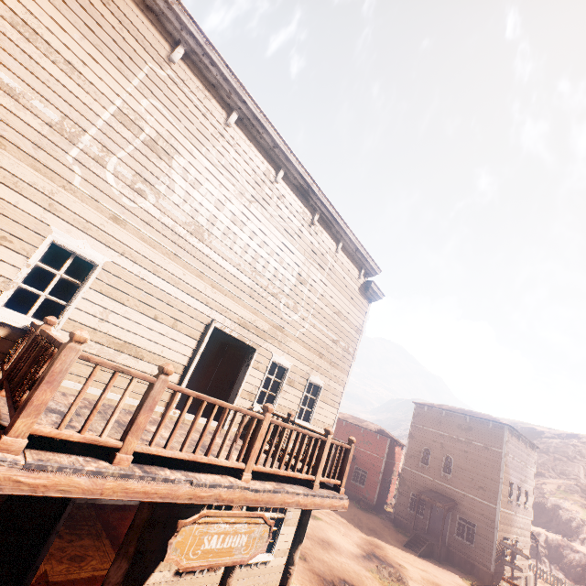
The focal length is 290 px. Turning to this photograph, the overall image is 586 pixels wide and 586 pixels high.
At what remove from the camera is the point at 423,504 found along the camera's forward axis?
25.7 meters

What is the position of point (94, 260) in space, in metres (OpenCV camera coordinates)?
(-3.76, -0.62, 5.56)

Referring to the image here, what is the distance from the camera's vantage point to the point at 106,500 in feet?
18.7

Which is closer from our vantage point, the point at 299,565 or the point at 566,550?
the point at 299,565

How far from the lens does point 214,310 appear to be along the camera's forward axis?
295 inches

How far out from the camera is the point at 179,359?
6820 mm

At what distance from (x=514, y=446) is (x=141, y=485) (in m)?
31.4

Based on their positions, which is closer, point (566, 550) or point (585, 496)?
point (566, 550)

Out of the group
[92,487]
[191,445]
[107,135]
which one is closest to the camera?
[92,487]

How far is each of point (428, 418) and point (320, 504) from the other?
27.9m

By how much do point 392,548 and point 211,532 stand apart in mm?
23737

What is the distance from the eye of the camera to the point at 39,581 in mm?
6199

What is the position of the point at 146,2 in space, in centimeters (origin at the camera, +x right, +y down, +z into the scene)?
(-307, -611, 616)

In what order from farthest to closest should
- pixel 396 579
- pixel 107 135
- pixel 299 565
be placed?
pixel 396 579 → pixel 299 565 → pixel 107 135

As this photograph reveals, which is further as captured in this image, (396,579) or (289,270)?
(396,579)

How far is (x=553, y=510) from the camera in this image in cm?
3725

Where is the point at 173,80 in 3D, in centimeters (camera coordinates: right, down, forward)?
(-270, -482, 663)

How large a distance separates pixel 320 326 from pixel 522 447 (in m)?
27.5

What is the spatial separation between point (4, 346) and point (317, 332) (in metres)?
8.01

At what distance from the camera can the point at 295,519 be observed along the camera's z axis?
9.81 meters

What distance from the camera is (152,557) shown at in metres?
6.45

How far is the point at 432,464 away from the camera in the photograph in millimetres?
26547

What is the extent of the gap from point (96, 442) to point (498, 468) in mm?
29845
